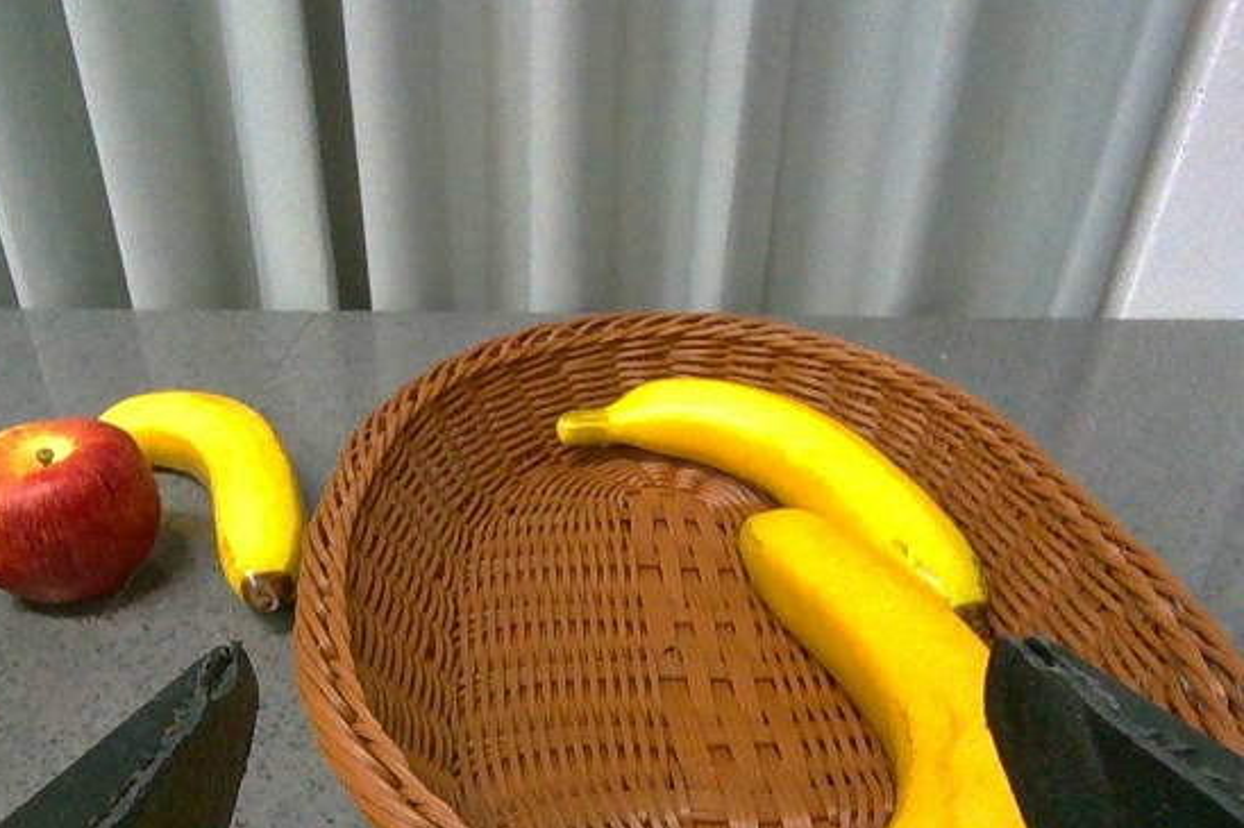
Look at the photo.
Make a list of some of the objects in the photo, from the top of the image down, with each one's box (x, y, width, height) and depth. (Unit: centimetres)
1. yellow banana: [556, 377, 429, 240]; 37.7 cm
2. yellow banana: [100, 390, 204, 222]; 39.9 cm

